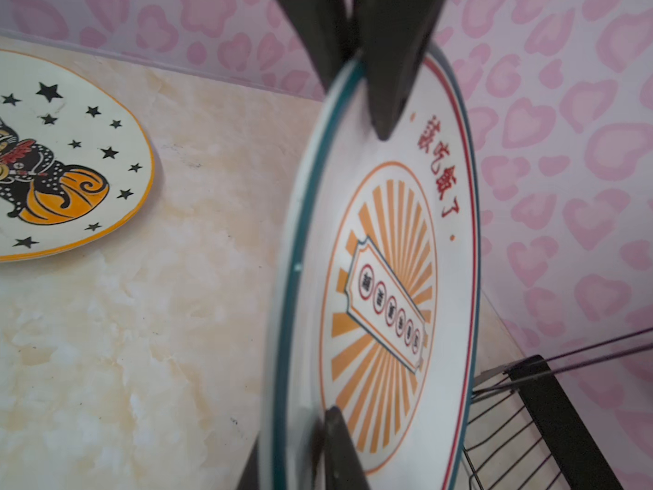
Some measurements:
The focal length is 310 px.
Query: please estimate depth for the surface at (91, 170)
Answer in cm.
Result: 27.8 cm.
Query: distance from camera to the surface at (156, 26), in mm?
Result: 449 mm.
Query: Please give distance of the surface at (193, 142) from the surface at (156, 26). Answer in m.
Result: 0.218 m.
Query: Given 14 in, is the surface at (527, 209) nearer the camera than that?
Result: No.
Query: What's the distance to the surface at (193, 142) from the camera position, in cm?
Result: 37.7 cm.
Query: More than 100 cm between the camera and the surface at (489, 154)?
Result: No.
